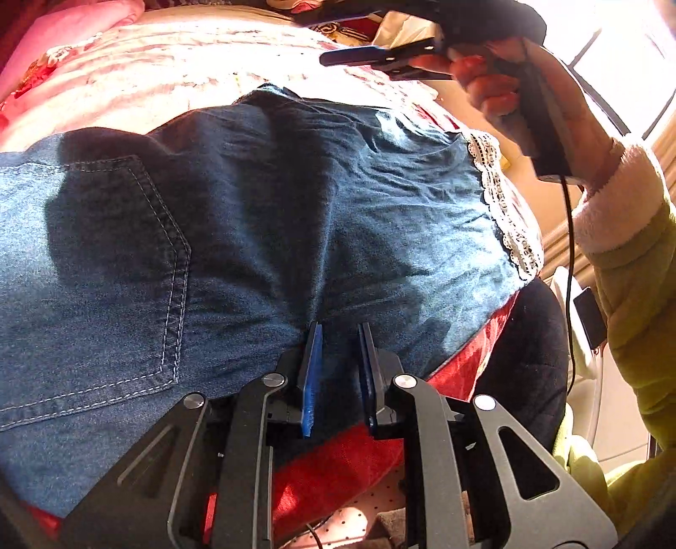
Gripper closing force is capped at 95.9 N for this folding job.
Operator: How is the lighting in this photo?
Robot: Strong sunlight makes parts of the scene very bright, while other areas fall in dark shadow.
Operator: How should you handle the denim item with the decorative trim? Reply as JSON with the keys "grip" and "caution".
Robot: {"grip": "pinch a fold of the fabric firmly between the jaws", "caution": "avoid snagging or pulling on the decorative trim"}
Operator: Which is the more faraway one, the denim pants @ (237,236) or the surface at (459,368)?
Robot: Measured from the camera, the farther of the denim pants @ (237,236) and the surface at (459,368) is the surface at (459,368).
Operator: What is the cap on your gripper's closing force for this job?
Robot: 95.9 N
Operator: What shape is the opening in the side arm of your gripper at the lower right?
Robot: Roughly triangular
